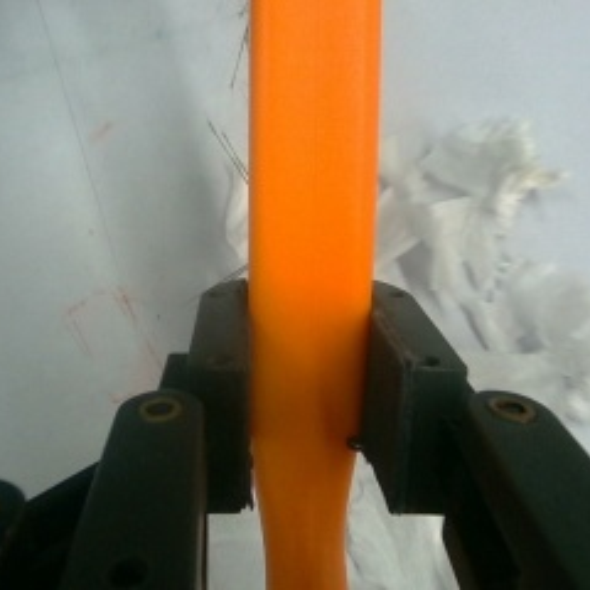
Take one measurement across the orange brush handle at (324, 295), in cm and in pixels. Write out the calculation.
Physical size ≈ 2.0 cm
Edges: (251, 295), (369, 295)
Apparent size = 369 − 251 = 118 px
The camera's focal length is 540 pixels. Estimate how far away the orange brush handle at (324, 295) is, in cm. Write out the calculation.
Depth = focal length × physical size ÷ apparent size = 540 × 2.0 ÷ 118 = 9.2 cm
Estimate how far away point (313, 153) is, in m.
0.086
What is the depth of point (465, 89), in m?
0.250
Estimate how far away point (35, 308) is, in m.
0.219
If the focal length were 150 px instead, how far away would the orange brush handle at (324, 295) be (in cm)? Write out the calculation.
Depth = focal length × physical size ÷ apparent size = 150 × 2.0 ÷ 118 = 2.5 cm
